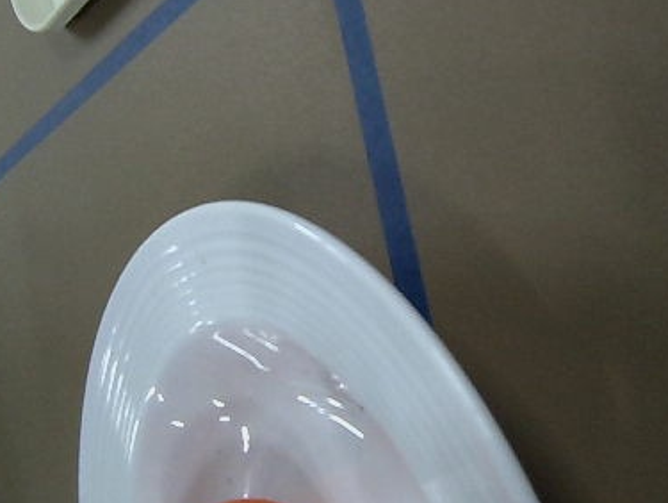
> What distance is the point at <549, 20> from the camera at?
17.3 centimeters.
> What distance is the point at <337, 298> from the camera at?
17.4 centimeters.
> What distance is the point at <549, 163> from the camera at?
17.6 centimeters.
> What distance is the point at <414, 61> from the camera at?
20.3 centimeters.
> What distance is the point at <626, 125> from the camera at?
16.1 centimeters.
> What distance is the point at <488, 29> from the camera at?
18.5 centimeters.
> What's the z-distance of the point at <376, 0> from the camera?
21.1 centimeters.
